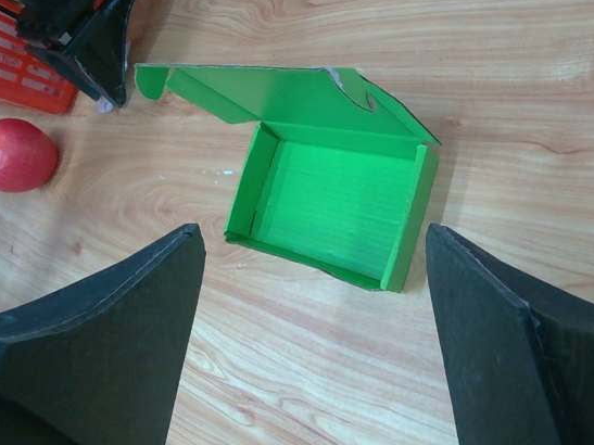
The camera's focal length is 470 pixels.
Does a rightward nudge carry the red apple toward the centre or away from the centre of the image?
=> toward the centre
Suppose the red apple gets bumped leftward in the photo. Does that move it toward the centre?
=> no
